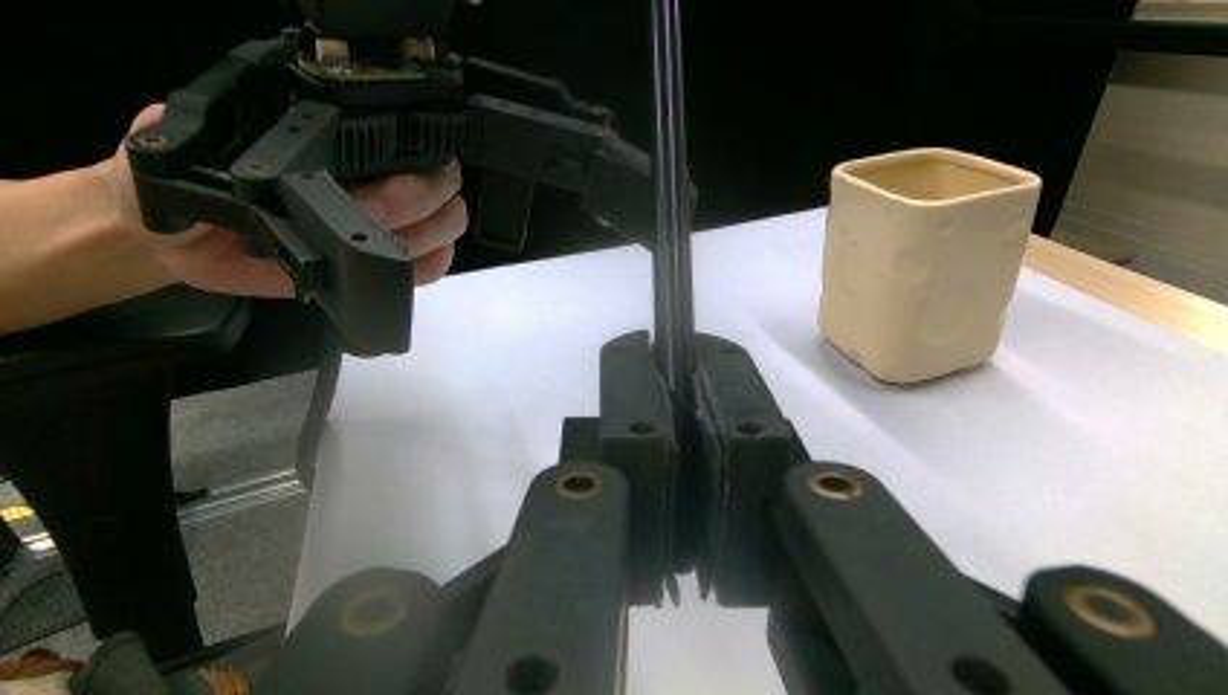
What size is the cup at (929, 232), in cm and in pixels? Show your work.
Actual size ≈ 13.6 cm
Edge pixels: (911, 381), (940, 148)
Size in pixels = √((940 − 911)² + (381 − 148)²) = 235 px
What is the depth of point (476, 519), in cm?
29.1
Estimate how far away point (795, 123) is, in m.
0.981
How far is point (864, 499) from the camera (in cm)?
6.7
